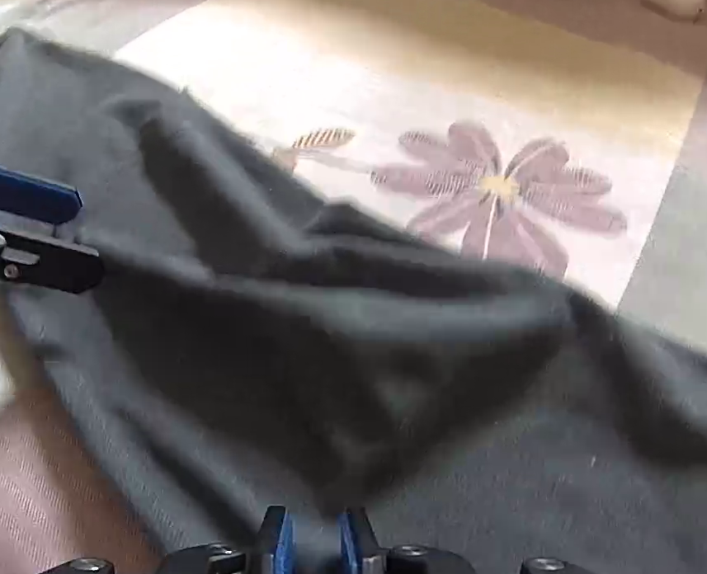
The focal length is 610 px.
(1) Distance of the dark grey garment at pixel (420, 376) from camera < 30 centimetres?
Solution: yep
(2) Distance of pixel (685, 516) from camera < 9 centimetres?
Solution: nope
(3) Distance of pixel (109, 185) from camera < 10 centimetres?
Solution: nope
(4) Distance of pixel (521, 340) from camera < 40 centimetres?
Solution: yep
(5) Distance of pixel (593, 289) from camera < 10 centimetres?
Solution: nope
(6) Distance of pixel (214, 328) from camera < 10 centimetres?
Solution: nope
